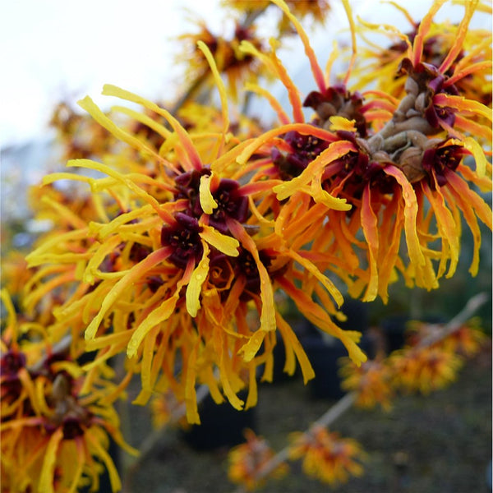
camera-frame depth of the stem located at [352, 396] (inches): 22
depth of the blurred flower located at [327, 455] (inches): 21
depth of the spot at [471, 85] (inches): 12
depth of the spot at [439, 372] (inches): 22
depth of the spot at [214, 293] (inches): 10
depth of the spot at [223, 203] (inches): 11
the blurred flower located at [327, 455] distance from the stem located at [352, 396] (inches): 2
